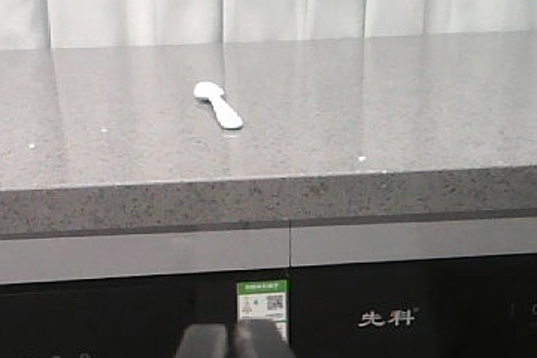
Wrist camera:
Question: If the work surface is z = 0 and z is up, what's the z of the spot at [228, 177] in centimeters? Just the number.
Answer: 0.0

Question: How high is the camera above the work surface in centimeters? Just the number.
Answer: 20.5

